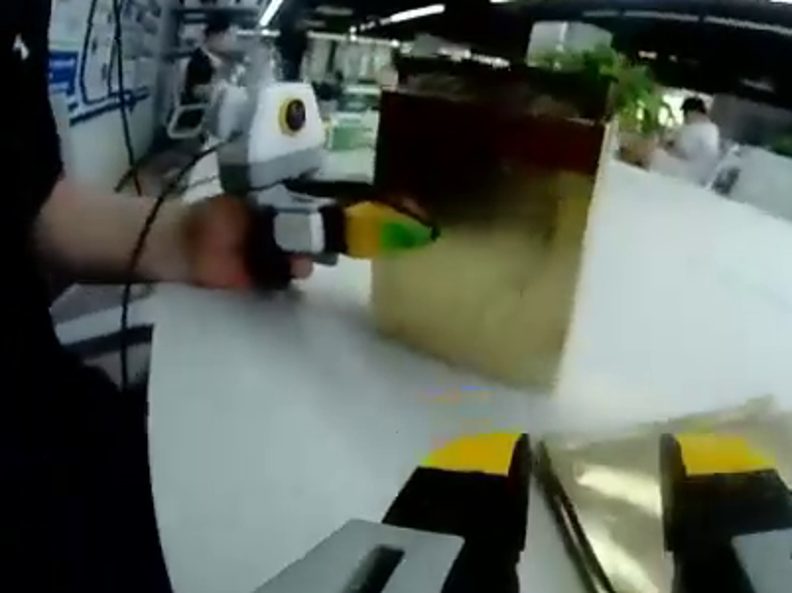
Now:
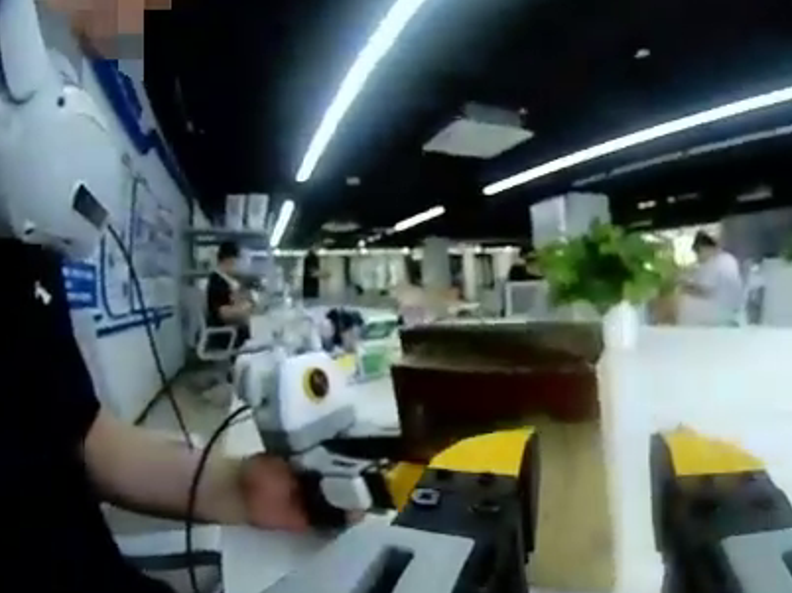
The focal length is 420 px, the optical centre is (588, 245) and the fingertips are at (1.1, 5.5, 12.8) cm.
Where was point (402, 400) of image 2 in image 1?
[384, 132]
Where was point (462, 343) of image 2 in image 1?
[461, 83]
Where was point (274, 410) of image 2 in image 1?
[243, 142]
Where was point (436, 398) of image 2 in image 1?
[424, 130]
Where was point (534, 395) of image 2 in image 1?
[529, 142]
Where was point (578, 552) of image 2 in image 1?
[526, 339]
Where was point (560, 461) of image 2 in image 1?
[534, 241]
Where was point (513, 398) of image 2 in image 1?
[505, 142]
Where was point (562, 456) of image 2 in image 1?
[539, 234]
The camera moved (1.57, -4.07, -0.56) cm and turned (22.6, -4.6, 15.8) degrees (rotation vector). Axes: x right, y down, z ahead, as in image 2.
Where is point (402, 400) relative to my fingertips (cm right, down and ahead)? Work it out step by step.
In image 1: (384, 132)
Lens distortion: too large to triangulate
Depth by eye ≈ 22.1 cm
Right of the camera ≈ -11.1 cm
Down from the camera ≈ 9.3 cm
Offset = (right, down, depth) − fingertips = (-11.1, 9.3, 22.1) − (1.1, 5.5, 12.8) = (-12.2, 3.8, 9.3) cm
Would closing now pinch that exact spot? no
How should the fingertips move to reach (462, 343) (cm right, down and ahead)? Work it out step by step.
In image 1: (461, 83)
Lens distortion: too large to triangulate
Depth by eye ≈ 22.3 cm
Right of the camera ≈ -7.1 cm
Down from the camera ≈ 5.5 cm
Offset = (right, down, depth) − fingertips = (-7.1, 5.5, 22.3) − (1.1, 5.5, 12.8) = (-8.2, 0.0, 9.5) cm
Would closing now pinch that exact spot? no
